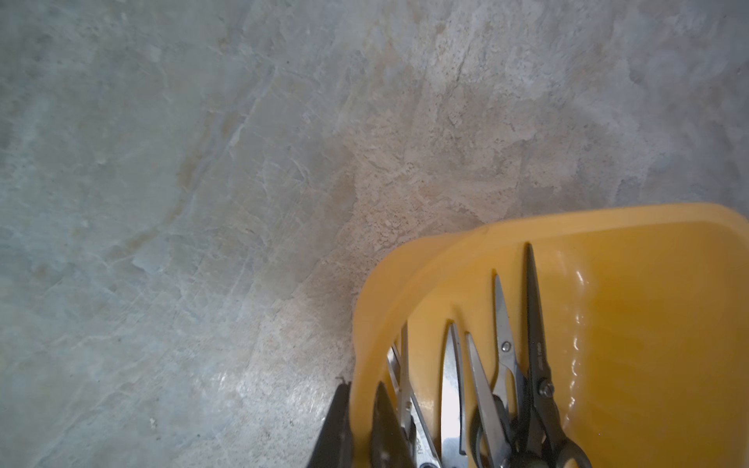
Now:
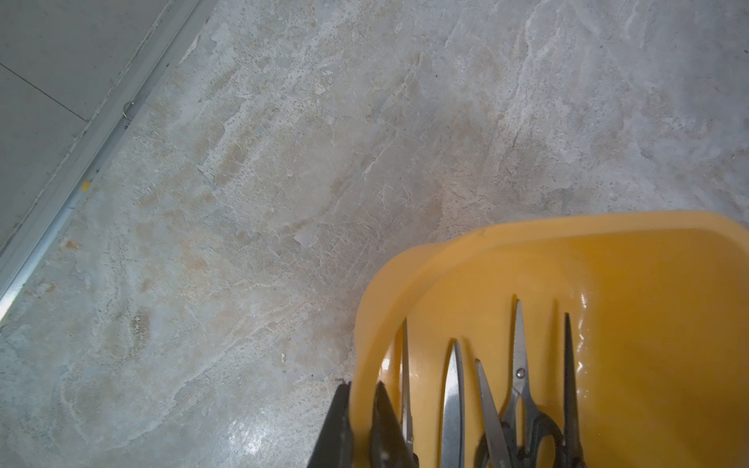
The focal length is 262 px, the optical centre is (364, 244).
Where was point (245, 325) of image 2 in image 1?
[87, 394]
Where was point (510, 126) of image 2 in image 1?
[454, 45]
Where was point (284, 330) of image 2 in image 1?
[146, 390]
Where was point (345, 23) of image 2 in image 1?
out of view
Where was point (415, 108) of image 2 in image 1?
[302, 21]
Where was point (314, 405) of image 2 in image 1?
[207, 466]
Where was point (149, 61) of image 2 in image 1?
out of view
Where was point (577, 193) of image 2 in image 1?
[541, 144]
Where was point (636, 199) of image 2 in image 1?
[614, 145]
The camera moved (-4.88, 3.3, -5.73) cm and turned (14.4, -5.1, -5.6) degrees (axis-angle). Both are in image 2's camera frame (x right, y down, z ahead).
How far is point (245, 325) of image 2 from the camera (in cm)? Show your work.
Match in image 1: (87, 394)
Lens distortion: small, but non-square pixels can throw off triangulation
Depth by eye ≈ 17.2 cm
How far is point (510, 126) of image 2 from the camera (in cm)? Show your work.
Match in image 1: (454, 45)
Lens distortion: small, but non-square pixels can throw off triangulation
Depth by eye ≈ 20.9 cm
